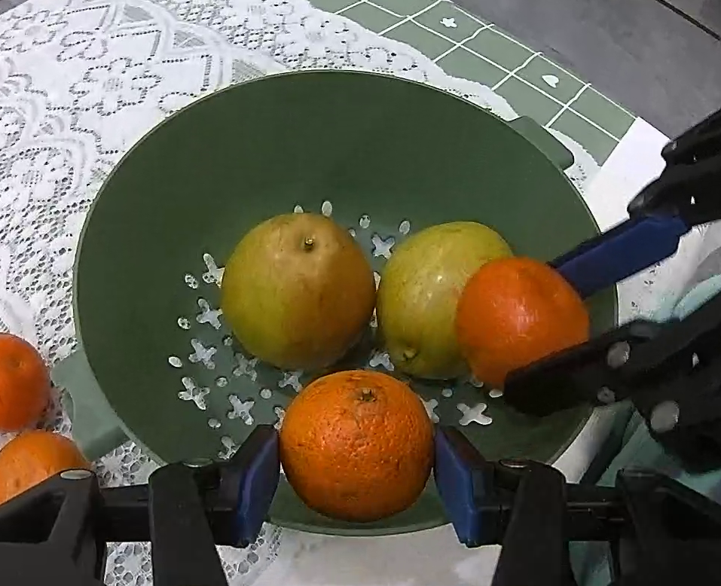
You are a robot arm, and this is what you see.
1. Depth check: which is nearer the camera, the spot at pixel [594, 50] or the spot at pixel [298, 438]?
The spot at pixel [298, 438].
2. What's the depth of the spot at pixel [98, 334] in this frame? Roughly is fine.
17 cm.
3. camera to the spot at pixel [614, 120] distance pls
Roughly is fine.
39 cm.
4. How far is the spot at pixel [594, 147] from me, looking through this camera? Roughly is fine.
37 cm.
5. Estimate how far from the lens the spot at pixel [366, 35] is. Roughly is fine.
41 cm.
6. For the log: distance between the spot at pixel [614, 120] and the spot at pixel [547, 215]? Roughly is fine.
22 cm.
